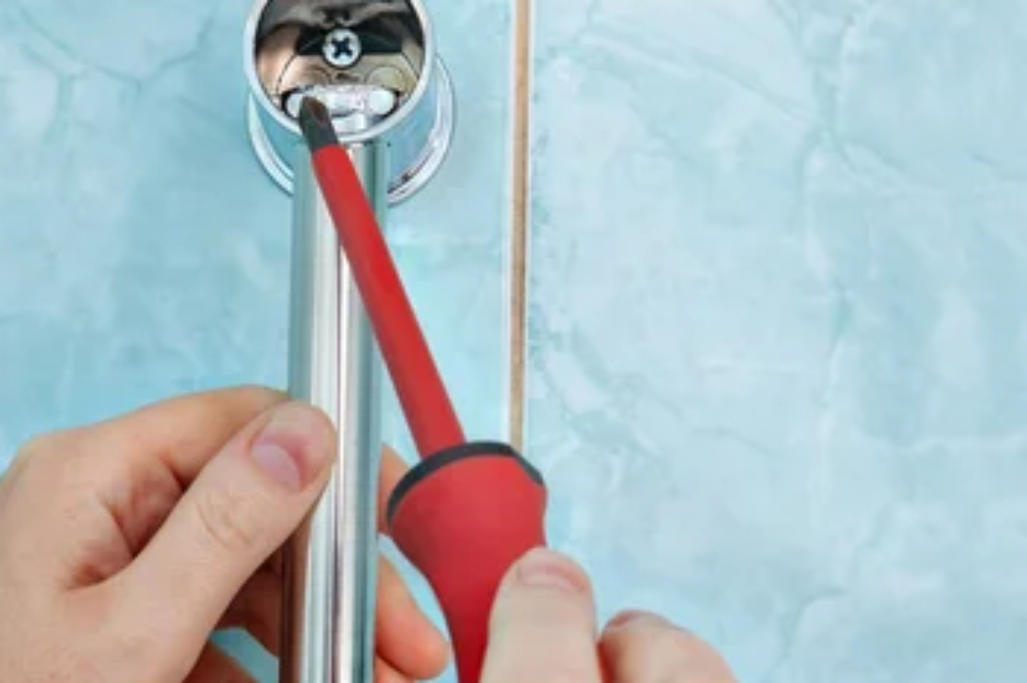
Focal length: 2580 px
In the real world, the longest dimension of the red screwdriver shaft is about 9cm.
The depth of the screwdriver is 56cm.
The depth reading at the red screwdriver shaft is 62cm.
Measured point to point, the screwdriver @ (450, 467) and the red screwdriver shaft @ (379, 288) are 7cm apart.
